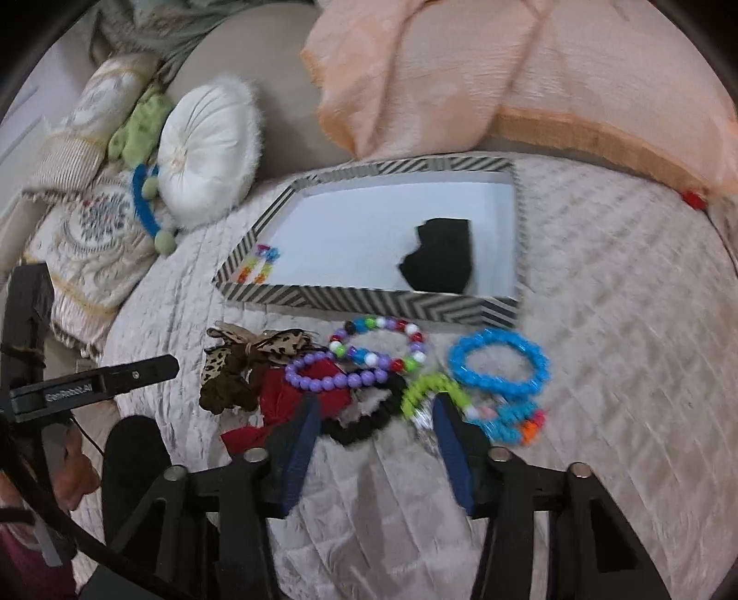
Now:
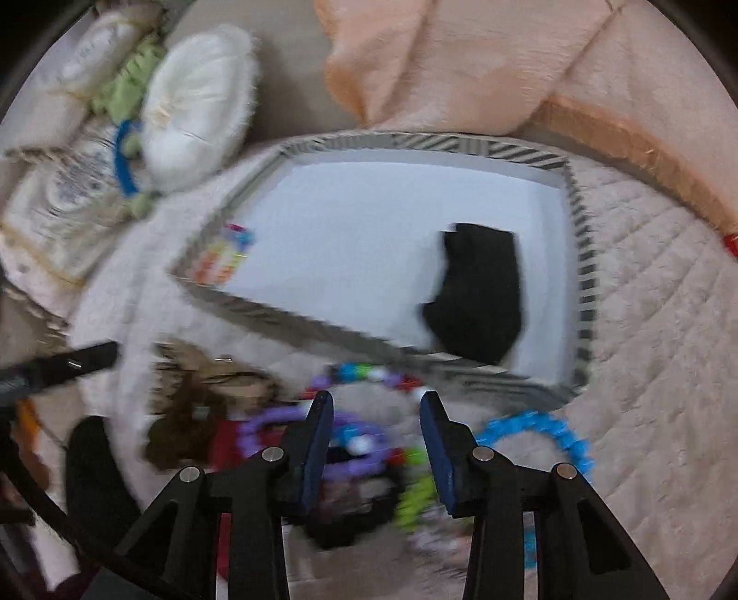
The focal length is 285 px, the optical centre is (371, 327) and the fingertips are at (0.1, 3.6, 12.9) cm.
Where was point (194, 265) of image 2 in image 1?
[232, 276]
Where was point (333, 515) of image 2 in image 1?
[350, 420]
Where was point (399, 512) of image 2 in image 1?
[400, 405]
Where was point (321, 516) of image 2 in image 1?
[340, 422]
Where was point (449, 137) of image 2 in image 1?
[420, 160]
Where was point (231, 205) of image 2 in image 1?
[255, 230]
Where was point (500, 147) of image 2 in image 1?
[459, 161]
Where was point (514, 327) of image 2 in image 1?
[469, 273]
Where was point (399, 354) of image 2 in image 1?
[391, 300]
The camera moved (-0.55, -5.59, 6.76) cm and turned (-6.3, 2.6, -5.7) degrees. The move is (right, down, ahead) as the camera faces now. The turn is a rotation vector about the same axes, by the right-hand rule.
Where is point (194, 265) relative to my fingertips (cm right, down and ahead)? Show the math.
Same point in image 1: (232, 276)
Lens distortion: large, but it has little effect on this depth
Corrected for the turn = (232, 276) rotated by (6.3, -2.6, 5.7) degrees = (219, 226)
Disparity in y = 226 − 265 = -39 px
Pixels from centre = 226 − 327 = -101 px
Depth = (focal length × move down − pixels from centre × move ahead) / disparity = (285 × (-5.59) − (-101) × 6.76) / (-39) = (-1593.15 − (-682.76)) / (-39) = -910.39 / (-39) = 23.3 cm
Right of the camera ≈ -17.1 cm
Down from the camera ≈ -6.0 cm
From the fingertips = (right, down, depth) − fingertips = (-17.1, -6.0, 23.3) − (0.1, 3.6, 12.9) = (-17.2, -9.6, 10.4) cm
Between the fingers? no
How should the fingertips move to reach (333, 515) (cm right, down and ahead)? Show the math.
Same point in image 1: (350, 420)
Lens distortion: too large to triangulate
Estimated depth ≈ 12.1 cm
Right of the camera ≈ -1.9 cm
Down from the camera ≈ 9.5 cm
From the fingertips = (right, down, depth) − fingertips = (-1.9, 9.5, 12.1) − (0.1, 3.6, 12.9) = (-2.0, 5.9, -0.8) cm
Between the fingers? no
